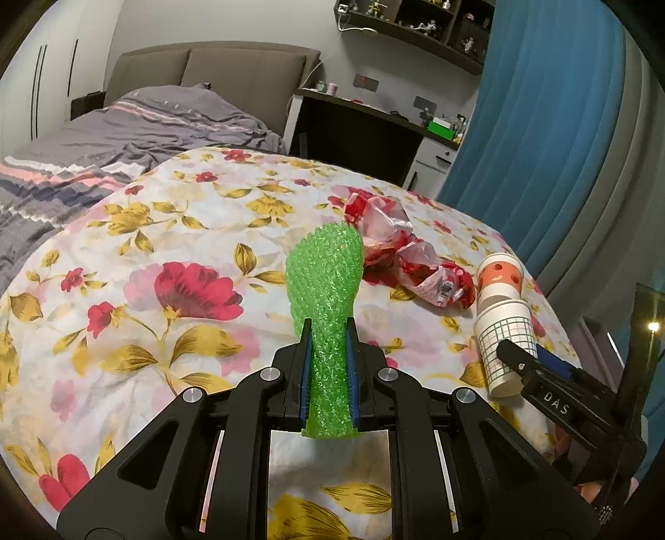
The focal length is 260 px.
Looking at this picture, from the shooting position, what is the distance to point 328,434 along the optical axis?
0.280 ft

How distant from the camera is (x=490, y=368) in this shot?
0.605ft

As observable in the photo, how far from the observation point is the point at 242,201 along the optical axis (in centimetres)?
32.2

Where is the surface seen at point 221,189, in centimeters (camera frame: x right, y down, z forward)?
(-15.9, -11.1, 33.5)

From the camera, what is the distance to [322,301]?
11.7 cm

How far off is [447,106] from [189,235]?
6.581ft

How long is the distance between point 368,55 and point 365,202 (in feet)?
5.843

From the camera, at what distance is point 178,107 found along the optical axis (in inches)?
41.83

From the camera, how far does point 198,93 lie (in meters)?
1.136

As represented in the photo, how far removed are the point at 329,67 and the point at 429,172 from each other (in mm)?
1049

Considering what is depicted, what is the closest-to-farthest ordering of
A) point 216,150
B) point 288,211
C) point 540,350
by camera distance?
point 540,350 < point 288,211 < point 216,150

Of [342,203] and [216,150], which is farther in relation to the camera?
[216,150]

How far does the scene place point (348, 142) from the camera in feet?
4.771

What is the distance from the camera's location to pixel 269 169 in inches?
17.49

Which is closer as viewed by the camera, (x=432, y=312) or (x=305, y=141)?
(x=432, y=312)

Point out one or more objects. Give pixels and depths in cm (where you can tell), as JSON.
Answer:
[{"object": "blue curtain", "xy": [540, 124]}, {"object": "floral tablecloth", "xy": [166, 249], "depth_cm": 21.4}, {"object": "desk", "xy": [362, 124], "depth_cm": 134.5}, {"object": "bed", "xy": [104, 136]}]

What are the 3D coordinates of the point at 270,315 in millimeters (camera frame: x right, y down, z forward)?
(-47, 40, 195)

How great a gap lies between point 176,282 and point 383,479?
0.217 m
